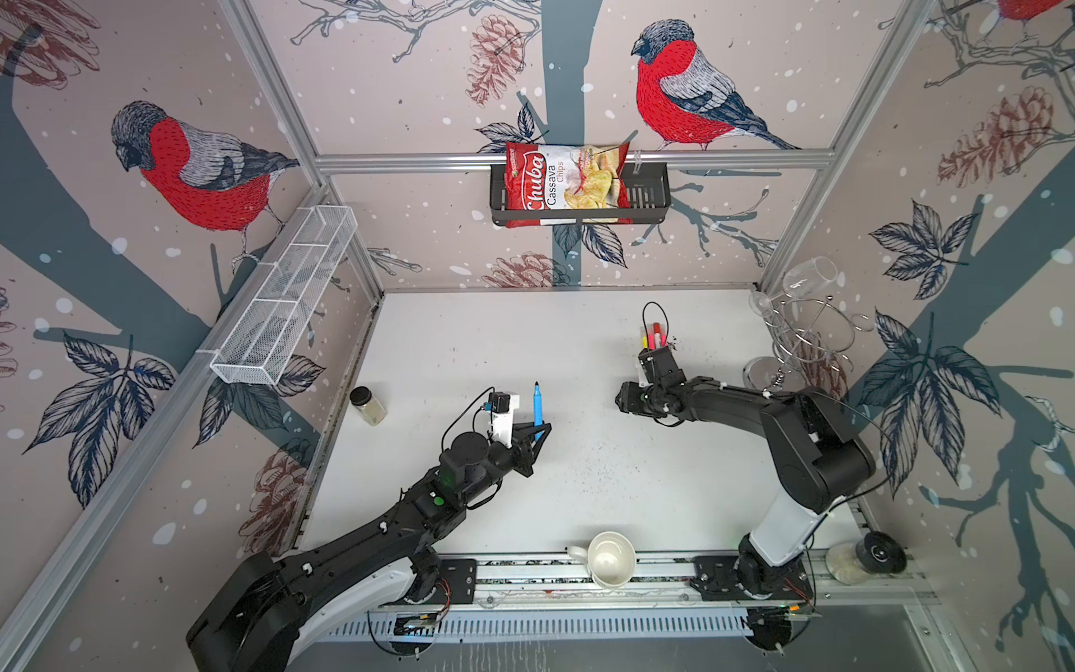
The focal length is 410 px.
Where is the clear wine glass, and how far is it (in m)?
(821, 270), 0.822 m
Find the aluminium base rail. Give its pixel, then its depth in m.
(487, 598), 0.728 m
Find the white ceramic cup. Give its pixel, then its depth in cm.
(610, 555), 76.8 cm
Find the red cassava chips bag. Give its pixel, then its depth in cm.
(545, 184), 89.9 cm
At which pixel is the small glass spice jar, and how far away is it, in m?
(364, 400), 0.884 m
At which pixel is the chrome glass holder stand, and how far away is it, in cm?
(813, 335), 103.2 cm
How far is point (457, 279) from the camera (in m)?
1.252
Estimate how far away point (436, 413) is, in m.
0.973
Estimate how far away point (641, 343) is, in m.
1.102
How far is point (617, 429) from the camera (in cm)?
94.0
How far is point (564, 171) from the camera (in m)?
0.879
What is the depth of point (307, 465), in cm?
93.4
